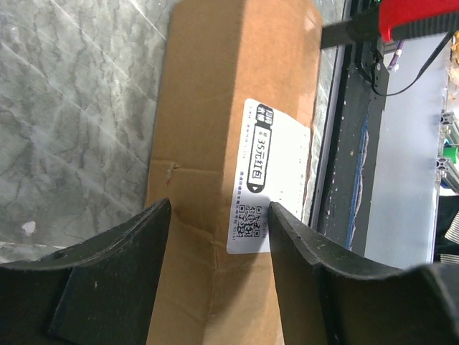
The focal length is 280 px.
Input: Estimate the distance between the fingertips and the brown cardboard at pixel 237,50. [cm] Round it.
Output: 8
Input: How far do the fingertips need to slide left or right to match up with the red-handled cutter at pixel 392,19, in cm? Round it.
Output: right 10
Input: i need the depth for the red-handled cutter at pixel 392,19
[cm] Round it.
Output: 15
